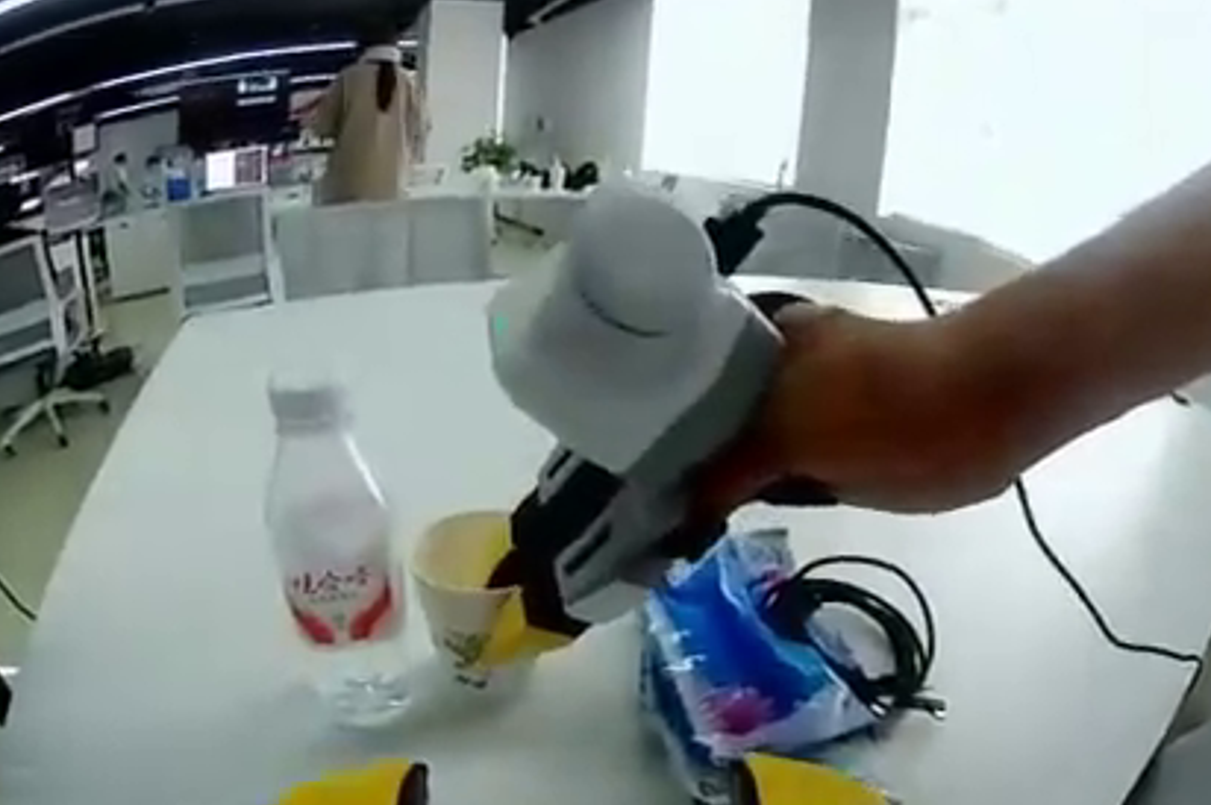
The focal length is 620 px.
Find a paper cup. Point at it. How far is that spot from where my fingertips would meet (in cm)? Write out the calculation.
Where the fingertips would meet: at (567, 734), depth ≈ 12.4 cm
Paper cup: at (454, 559), depth ≈ 31.4 cm
Forward = object depth - fingertip depth = 31.4 - 12.4 = 19.0 cm
Right of the fingertips ≈ -6.2 cm
Down from the fingertips ≈ -1.7 cm
Distance = sqrt(forward^2 + right^2 + down^2) = sqrt(19.0^2 + (-6.2)^2 + (-1.7)^2) = 20.1 cm
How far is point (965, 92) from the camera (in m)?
2.040
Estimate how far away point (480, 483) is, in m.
0.495
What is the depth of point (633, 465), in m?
0.192
